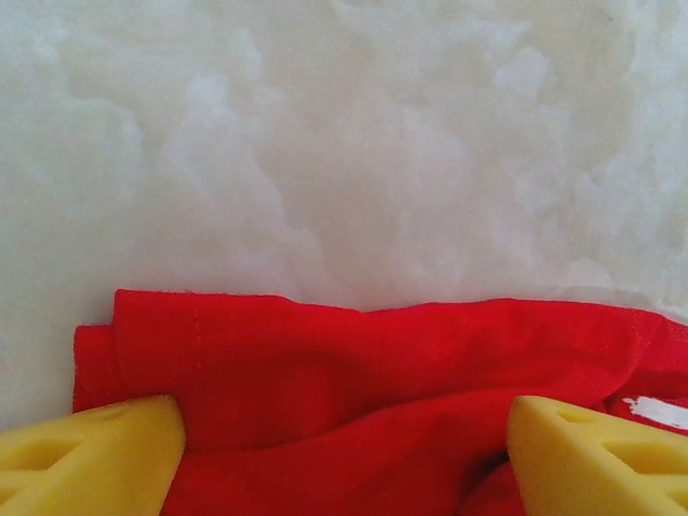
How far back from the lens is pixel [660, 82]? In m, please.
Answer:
0.149 m
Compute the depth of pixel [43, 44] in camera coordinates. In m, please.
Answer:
0.073 m
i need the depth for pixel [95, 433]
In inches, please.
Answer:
2.8 in
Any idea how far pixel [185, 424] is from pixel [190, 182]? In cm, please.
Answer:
5.2 cm
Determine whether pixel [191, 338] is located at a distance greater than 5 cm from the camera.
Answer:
Yes
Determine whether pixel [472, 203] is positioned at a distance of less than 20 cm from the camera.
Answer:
Yes
